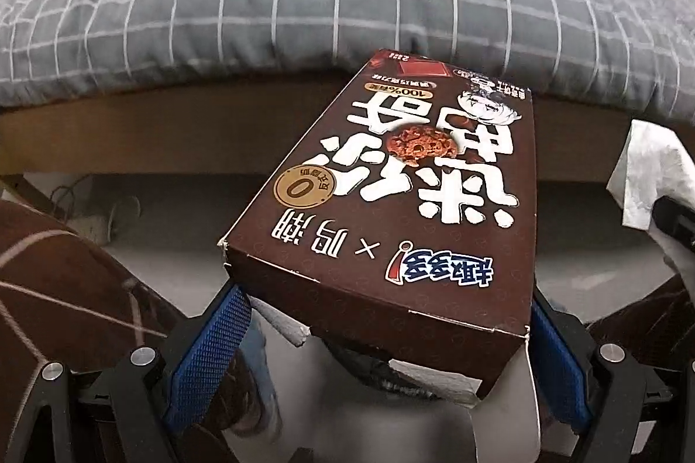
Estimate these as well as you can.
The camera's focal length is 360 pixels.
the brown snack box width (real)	8.9cm
